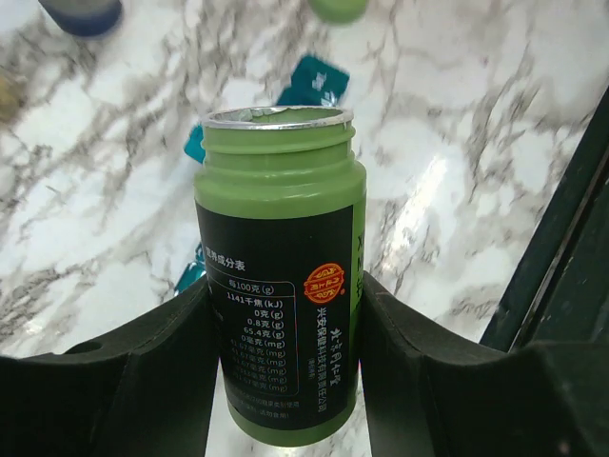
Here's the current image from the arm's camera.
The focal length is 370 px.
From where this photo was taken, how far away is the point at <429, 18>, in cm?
roughly 31.7 cm
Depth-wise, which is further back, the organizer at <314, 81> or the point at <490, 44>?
the point at <490, 44>
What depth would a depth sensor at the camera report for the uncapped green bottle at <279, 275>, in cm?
roughly 9.6 cm
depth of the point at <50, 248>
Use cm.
roughly 25.9 cm
